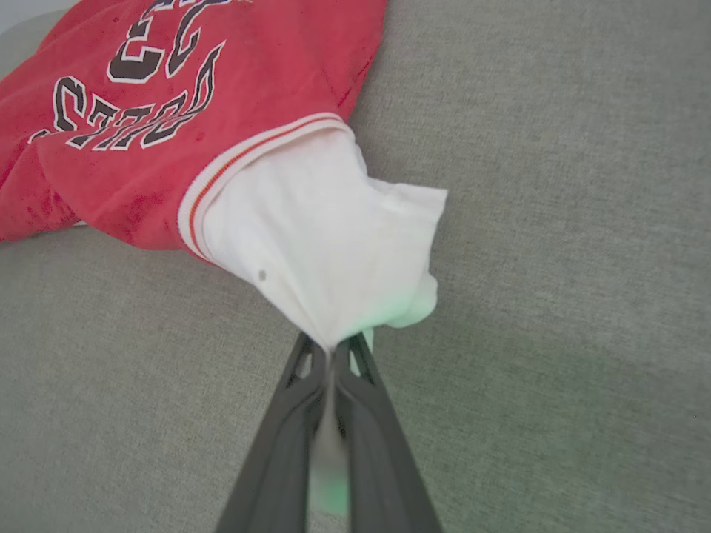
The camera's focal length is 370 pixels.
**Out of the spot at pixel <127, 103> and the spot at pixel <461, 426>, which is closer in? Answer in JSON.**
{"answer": "spot at pixel <461, 426>"}

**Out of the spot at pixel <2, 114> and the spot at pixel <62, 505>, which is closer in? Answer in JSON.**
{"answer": "spot at pixel <62, 505>"}

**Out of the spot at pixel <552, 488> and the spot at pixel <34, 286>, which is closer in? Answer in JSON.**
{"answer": "spot at pixel <552, 488>"}

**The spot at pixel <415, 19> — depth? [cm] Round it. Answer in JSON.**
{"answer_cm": 23}

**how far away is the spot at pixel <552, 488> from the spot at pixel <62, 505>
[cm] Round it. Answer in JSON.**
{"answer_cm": 26}

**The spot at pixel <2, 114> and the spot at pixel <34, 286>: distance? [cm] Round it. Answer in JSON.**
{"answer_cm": 13}

